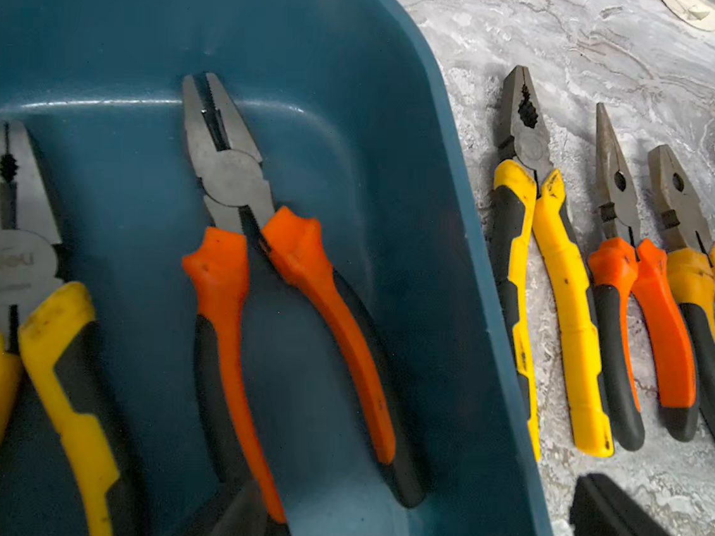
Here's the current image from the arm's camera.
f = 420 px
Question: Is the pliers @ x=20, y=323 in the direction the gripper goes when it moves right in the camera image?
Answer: no

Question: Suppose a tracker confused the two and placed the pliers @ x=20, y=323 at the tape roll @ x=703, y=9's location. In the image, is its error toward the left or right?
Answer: right

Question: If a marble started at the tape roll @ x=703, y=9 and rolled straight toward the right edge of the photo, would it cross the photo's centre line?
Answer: no

